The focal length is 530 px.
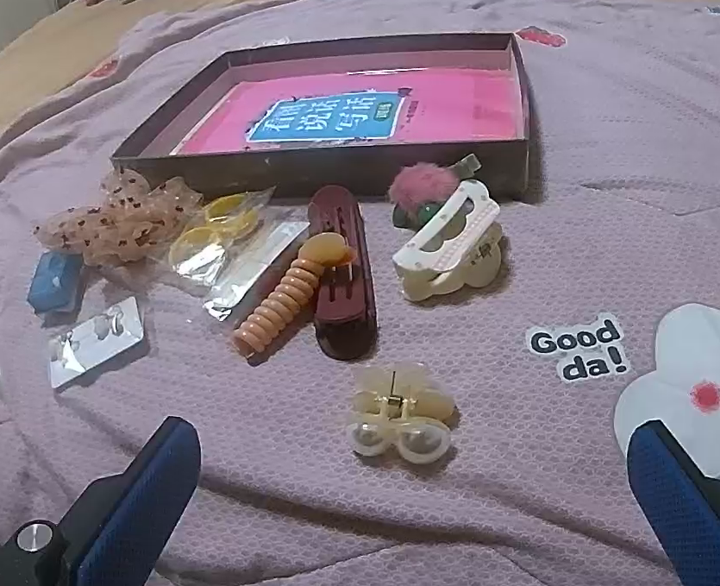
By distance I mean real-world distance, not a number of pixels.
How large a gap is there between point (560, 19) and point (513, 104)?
0.824ft

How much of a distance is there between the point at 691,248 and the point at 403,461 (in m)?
0.203

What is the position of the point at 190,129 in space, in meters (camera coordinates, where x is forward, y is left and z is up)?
(0.467, 0.162, 0.152)

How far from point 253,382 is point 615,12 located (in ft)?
2.122

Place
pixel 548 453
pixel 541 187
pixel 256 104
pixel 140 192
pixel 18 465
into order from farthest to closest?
pixel 256 104 > pixel 140 192 > pixel 541 187 > pixel 18 465 > pixel 548 453

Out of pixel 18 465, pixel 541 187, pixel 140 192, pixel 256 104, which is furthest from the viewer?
pixel 256 104

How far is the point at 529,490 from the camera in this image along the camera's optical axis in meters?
0.196

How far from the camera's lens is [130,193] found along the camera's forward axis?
343mm

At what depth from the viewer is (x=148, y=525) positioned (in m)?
0.087

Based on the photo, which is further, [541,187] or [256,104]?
[256,104]

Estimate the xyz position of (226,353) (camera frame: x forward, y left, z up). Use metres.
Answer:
(0.268, 0.070, -0.031)

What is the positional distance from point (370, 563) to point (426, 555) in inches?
0.93

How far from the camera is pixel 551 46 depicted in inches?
19.12

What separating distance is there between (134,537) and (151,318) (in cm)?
22.6

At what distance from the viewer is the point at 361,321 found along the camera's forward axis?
0.871 ft

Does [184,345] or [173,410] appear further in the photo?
[184,345]

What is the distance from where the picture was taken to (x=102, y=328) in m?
0.280

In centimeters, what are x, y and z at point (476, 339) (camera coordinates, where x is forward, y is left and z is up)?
(25.1, -5.6, -2.3)

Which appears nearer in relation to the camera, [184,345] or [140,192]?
[184,345]

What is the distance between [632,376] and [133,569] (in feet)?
0.716

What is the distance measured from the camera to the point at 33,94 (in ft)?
2.409

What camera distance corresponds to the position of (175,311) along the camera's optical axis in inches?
11.54

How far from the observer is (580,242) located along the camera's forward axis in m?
0.281
